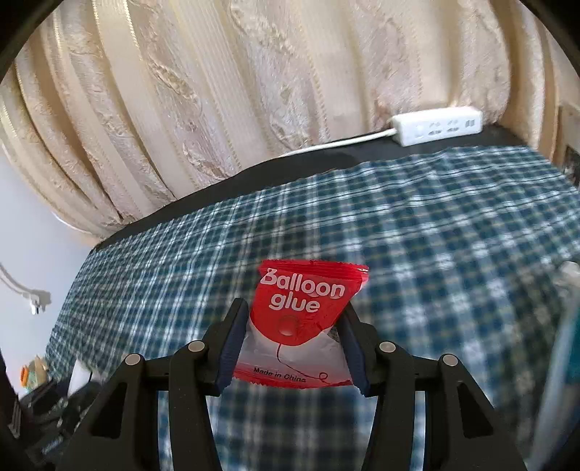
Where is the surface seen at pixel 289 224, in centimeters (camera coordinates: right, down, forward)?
(-0.1, -2.2, 23.8)

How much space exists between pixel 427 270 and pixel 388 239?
0.046 meters

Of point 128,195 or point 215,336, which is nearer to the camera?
point 215,336

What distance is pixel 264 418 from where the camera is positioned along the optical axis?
11.4 cm

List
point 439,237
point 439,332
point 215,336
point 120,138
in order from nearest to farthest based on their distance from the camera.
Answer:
point 215,336
point 439,332
point 439,237
point 120,138

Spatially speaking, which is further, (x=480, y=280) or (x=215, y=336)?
(x=480, y=280)

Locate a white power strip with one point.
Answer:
(439, 127)

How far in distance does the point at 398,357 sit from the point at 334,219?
6.71 inches

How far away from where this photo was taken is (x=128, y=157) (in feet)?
1.048

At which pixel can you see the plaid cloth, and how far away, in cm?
(435,236), 16.4 cm

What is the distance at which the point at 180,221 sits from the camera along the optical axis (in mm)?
342

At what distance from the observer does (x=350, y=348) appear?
8.0 centimetres

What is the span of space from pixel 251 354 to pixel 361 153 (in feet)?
0.976

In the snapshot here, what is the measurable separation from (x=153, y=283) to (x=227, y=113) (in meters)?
0.272

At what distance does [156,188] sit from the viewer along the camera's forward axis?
388 millimetres

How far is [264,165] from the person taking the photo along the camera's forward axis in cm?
36.4

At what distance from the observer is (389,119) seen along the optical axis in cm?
29.2

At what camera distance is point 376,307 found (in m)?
0.145

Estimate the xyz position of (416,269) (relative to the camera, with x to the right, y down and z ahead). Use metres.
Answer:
(0.097, 0.019, 0.152)
